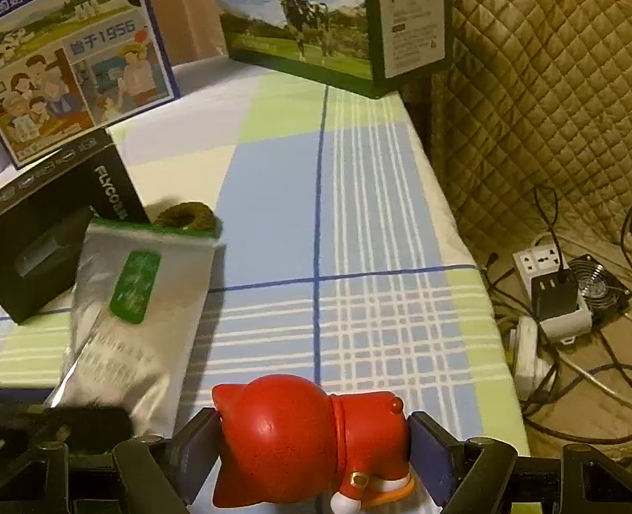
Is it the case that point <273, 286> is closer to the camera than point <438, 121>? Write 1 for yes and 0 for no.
1

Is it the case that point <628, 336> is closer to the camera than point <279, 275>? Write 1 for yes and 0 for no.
0

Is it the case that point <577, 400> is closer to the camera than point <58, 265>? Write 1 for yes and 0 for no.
0

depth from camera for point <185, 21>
From the lens, point <185, 21> is about 58.4 centimeters away.

